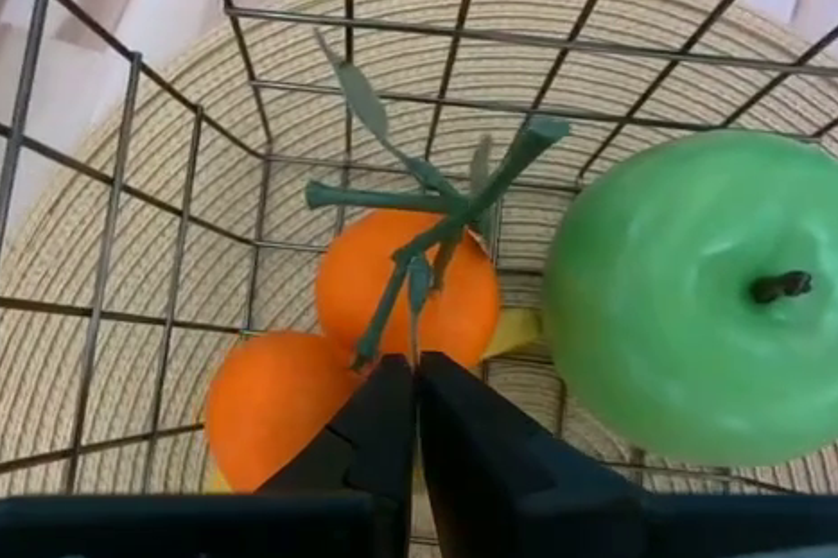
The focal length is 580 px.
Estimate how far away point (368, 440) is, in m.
0.071
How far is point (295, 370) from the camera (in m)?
0.142
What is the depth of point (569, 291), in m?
0.132
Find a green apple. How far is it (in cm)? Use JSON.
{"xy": [734, 291], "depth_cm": 11.9}
